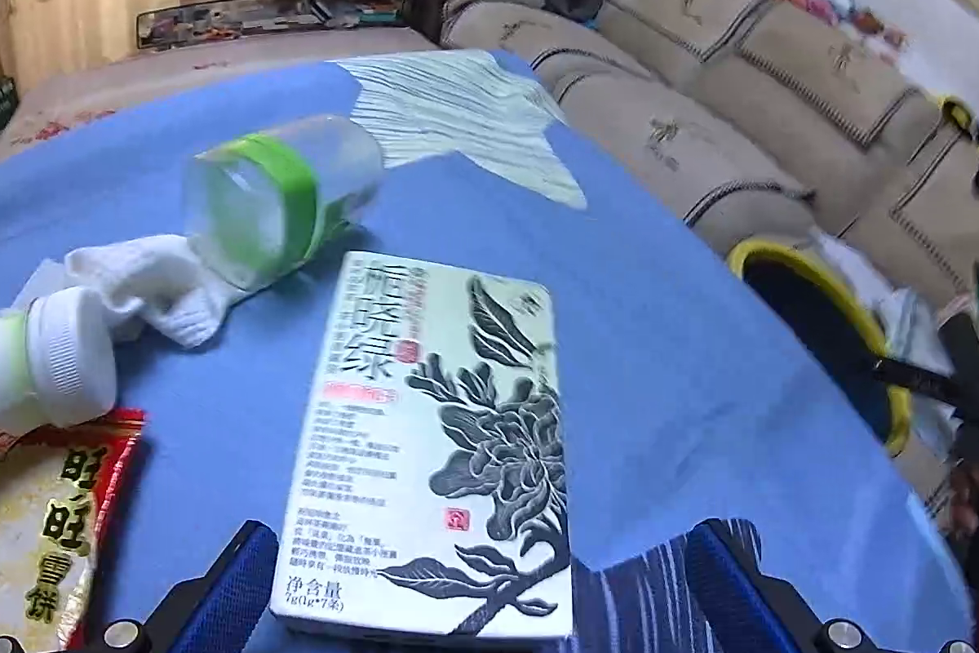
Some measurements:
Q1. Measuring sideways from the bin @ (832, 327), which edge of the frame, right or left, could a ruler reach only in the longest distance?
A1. left

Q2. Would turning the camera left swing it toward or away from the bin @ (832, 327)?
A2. away from

